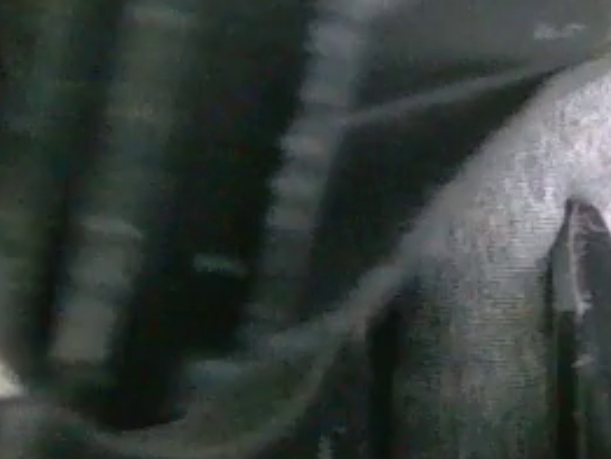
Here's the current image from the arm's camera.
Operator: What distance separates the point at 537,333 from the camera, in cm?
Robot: 9.7 cm
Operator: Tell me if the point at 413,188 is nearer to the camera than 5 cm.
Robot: no
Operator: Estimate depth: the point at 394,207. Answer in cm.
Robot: 8.0 cm
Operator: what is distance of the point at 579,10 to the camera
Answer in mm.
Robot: 91 mm
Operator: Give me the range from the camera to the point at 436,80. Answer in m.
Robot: 0.081 m
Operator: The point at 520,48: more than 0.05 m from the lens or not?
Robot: yes
